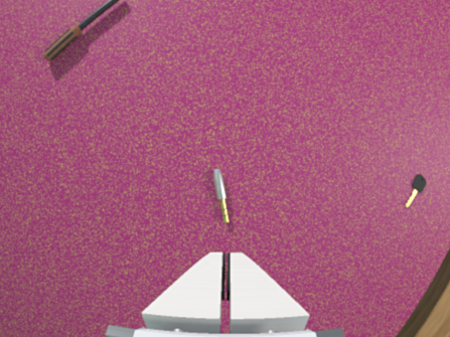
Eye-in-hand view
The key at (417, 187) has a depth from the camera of 356 mm.
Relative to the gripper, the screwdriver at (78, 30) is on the left.
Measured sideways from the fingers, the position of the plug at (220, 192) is 8 mm left.
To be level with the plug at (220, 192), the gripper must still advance 171 mm.
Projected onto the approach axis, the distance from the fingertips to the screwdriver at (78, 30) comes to 242 mm.
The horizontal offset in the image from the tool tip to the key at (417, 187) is 278 mm right.
